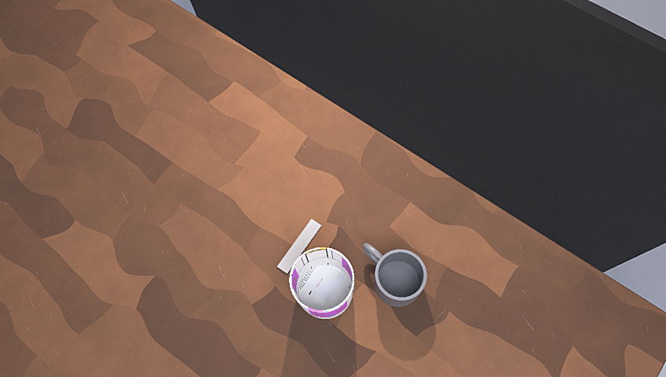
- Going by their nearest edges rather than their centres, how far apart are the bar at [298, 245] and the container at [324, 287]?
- around 23 mm
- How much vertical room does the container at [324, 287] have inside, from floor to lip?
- around 92 mm
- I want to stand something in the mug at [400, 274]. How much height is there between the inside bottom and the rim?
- around 57 mm
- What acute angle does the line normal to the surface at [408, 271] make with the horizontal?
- around 89 degrees
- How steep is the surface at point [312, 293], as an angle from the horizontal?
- around 0 degrees
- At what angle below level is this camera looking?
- around 70 degrees
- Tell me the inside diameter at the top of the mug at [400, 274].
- around 64 mm
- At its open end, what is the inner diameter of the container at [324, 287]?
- around 83 mm
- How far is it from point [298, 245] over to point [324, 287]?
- around 79 mm
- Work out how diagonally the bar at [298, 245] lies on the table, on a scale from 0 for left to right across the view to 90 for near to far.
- around 56 degrees
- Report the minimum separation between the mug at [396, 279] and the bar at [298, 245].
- around 81 mm
